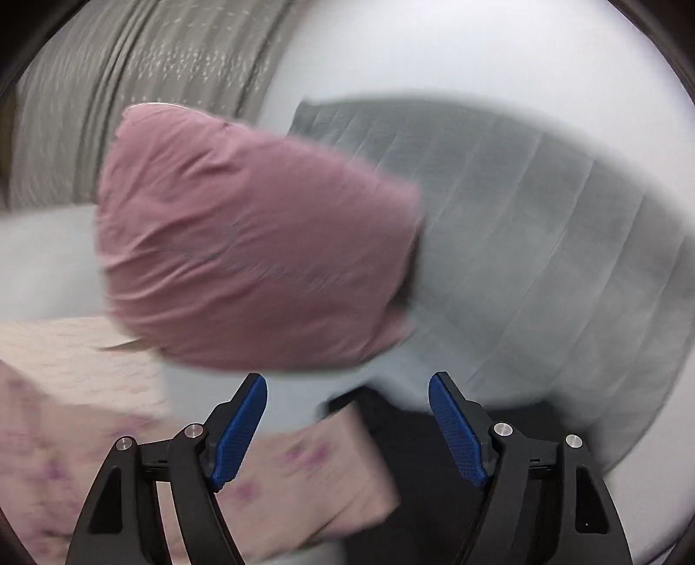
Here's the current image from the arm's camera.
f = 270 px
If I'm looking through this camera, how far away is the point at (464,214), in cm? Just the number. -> 59.6
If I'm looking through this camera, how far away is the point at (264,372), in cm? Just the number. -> 44.7
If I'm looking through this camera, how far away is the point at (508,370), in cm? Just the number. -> 52.3
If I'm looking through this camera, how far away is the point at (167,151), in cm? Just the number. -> 28.2
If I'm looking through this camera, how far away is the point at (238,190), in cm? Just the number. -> 32.8
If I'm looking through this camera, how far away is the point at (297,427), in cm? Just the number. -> 37.5
